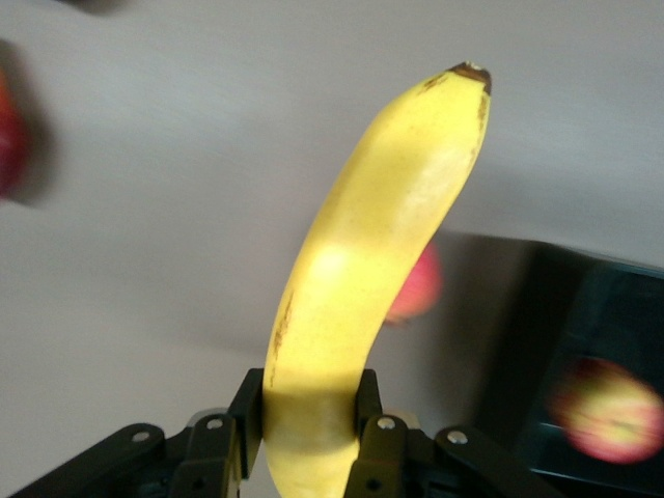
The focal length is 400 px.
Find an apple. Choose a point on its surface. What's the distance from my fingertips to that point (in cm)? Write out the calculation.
Where the fingertips would meet: at (310, 405), depth ~ 16.4 cm
Apple: at (607, 417), depth ~ 29.9 cm
Forward = object depth - fingertip depth = 29.9 - 16.4 = 13.5 cm
Right of the fingertips ~ 21.5 cm
Down from the fingertips ~ 6.1 cm
Distance = sqrt(forward**2 + right**2 + down**2) = sqrt(13.5**2 + 21.5**2 + 6.1**2) = 26.1 cm
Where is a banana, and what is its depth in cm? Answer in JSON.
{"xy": [364, 269], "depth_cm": 12.4}
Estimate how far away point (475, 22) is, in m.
0.29
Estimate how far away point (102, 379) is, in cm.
37.0
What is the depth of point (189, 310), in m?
0.35
